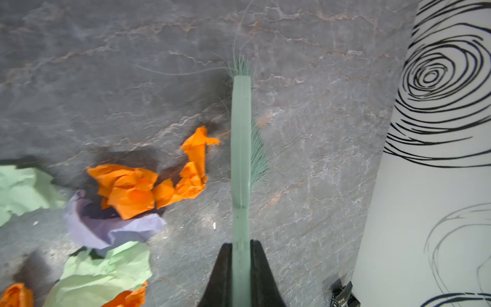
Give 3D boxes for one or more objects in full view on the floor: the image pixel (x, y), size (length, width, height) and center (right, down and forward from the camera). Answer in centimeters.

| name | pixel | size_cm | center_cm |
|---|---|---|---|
| crumpled purple paper | [98, 234] | [6.8, 3.4, 2.6] | [-10.4, 5.3, 13.6] |
| crumpled orange paper | [128, 190] | [9.9, 4.9, 2.4] | [-7.0, 1.6, 14.6] |

